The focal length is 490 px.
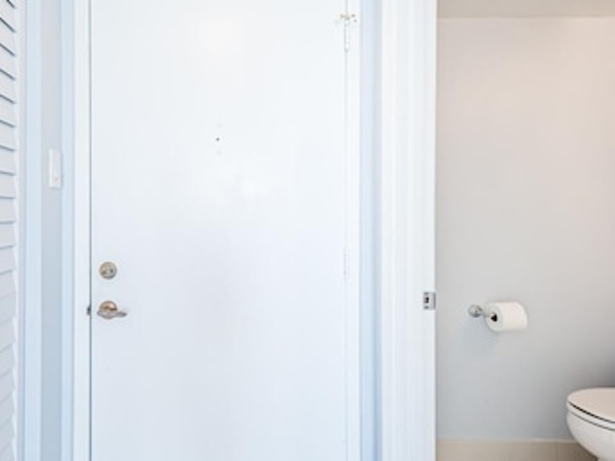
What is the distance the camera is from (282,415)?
5.65 feet

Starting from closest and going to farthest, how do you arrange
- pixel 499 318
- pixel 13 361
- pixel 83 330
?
1. pixel 13 361
2. pixel 83 330
3. pixel 499 318

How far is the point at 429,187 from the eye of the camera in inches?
61.4

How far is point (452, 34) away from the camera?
2.52 meters

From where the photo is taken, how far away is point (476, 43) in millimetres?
2531

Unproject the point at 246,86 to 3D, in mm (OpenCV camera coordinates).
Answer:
(-218, -489, 1662)

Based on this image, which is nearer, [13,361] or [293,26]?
[13,361]

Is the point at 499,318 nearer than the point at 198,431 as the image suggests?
No

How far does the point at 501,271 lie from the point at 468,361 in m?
0.46

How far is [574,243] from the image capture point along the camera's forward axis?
2.63 meters

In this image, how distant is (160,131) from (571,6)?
1.98 m

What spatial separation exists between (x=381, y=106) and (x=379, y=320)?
69 centimetres

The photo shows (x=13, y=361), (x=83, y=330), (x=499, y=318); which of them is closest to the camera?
(x=13, y=361)

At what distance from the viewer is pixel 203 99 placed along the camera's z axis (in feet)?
5.36

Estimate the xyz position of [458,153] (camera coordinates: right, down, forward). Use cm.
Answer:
(68, -37, 253)

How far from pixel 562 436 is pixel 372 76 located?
6.60ft

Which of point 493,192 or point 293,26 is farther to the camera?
point 493,192

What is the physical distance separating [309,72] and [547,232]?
1.53m

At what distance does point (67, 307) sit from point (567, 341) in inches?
90.4

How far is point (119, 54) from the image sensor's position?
5.18 feet

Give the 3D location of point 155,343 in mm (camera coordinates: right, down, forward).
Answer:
(-531, 389, 1638)

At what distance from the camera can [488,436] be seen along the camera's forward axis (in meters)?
2.61

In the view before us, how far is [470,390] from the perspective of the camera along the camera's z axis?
259 centimetres
